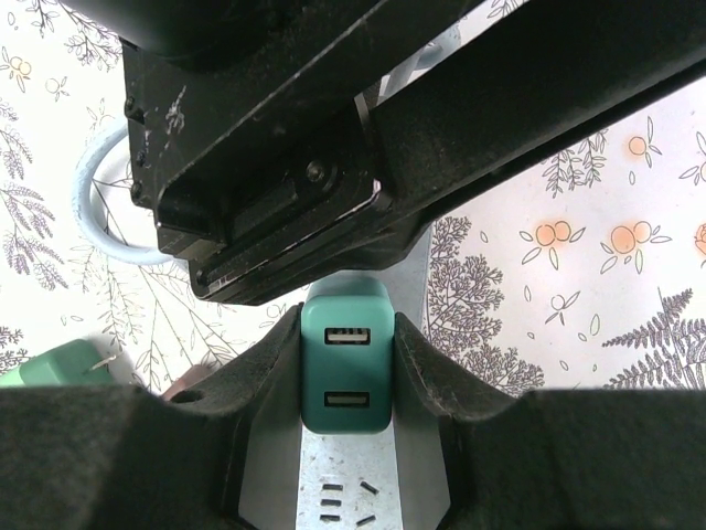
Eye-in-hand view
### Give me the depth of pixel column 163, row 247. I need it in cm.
Approx. 8.2cm

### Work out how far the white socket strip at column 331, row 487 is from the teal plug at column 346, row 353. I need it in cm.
Approx. 8.3cm

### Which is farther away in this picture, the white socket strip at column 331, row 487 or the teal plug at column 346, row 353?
The white socket strip

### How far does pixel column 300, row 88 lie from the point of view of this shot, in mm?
Approx. 61mm

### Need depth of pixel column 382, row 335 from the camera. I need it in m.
Approx. 0.118m

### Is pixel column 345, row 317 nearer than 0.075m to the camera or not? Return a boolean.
False

